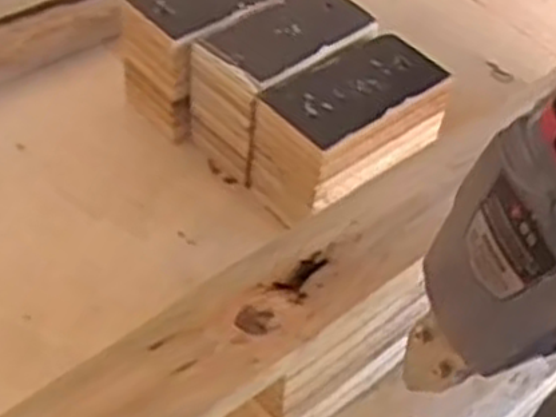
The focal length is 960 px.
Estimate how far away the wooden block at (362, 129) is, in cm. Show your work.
Edges: (250, 189), (446, 70)
Real span: about 15.0 cm
Span in pixels = sqrt((446 - 250)^2 + (189 - 70)^2) = 229 px
Distance from the camera = focal length * real span / span in pixels = 960 * 15.0 / 229 = 62.9 cm
